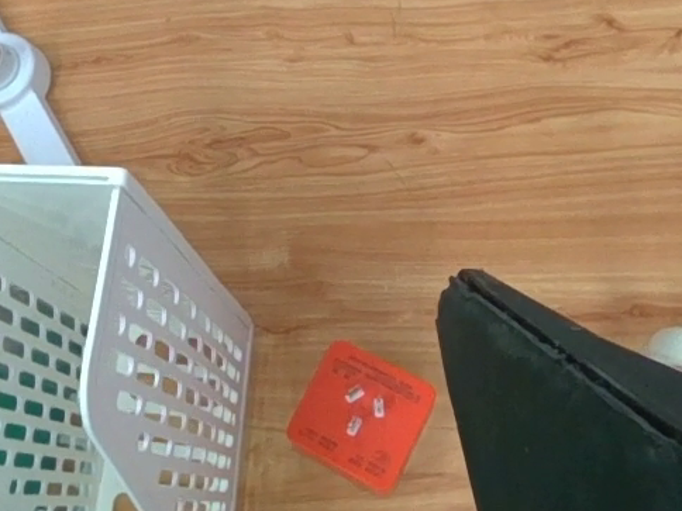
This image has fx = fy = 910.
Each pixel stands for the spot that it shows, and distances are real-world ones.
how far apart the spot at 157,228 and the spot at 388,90 29.0cm
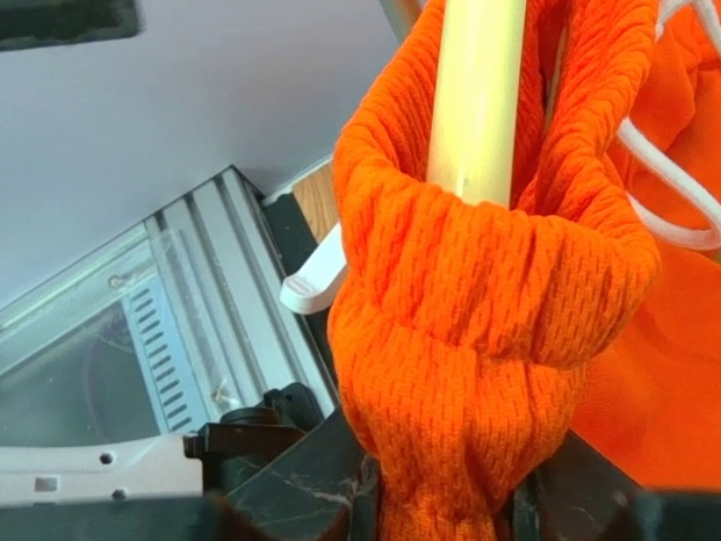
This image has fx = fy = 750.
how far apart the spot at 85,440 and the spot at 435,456 57.9cm
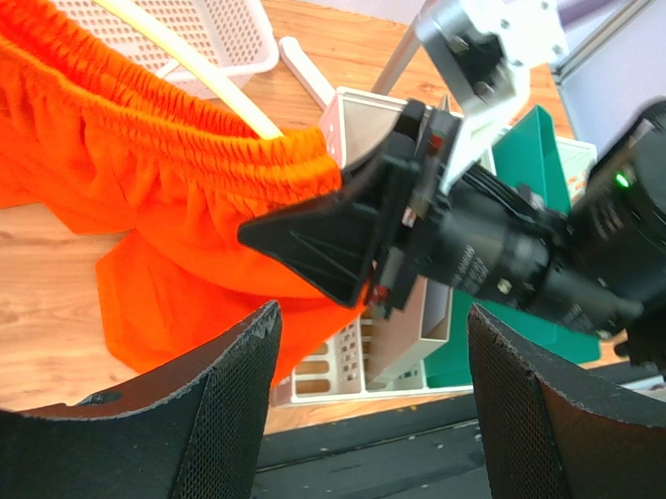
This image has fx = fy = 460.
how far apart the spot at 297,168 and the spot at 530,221 11.4cm
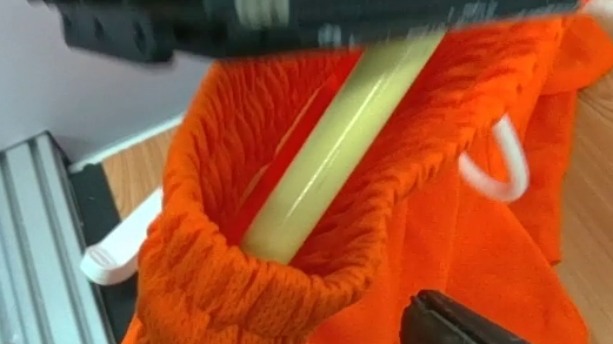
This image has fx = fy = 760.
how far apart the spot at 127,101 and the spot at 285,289 56.0cm
